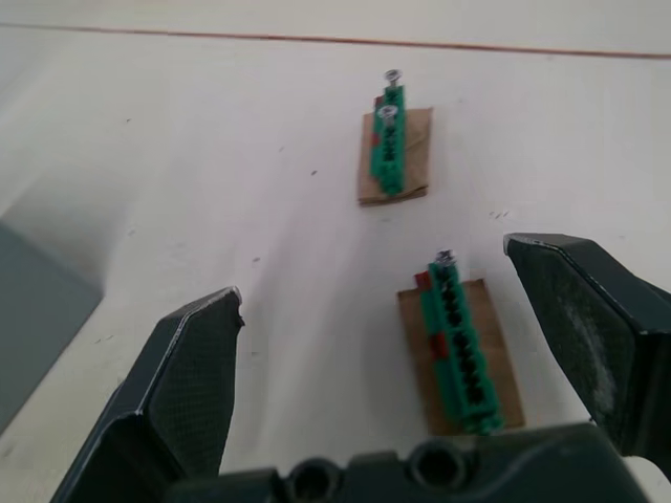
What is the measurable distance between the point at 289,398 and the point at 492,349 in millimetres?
54

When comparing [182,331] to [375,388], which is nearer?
[182,331]

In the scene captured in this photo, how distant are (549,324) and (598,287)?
0.065 ft

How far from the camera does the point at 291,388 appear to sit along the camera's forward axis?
111 mm

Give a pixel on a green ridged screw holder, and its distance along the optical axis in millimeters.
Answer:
(459,346), 97 millimeters

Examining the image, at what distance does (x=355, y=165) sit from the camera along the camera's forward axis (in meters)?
0.149

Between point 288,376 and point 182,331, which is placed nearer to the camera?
point 182,331

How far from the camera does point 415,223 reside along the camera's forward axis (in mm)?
131

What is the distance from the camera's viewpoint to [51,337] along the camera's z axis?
0.127 metres

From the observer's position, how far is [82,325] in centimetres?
13.5

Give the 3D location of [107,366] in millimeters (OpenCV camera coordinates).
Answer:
(-71, 36, 126)

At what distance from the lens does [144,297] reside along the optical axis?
0.137 m

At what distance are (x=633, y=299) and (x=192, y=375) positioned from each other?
2.93 inches

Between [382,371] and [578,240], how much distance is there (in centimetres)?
5.7

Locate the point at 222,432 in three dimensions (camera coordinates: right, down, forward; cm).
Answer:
(-2.3, 3.7, 8.2)

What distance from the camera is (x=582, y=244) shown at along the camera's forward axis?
7.8cm

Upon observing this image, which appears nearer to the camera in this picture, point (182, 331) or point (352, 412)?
point (182, 331)

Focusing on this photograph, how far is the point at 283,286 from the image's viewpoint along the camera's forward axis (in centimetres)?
12.9
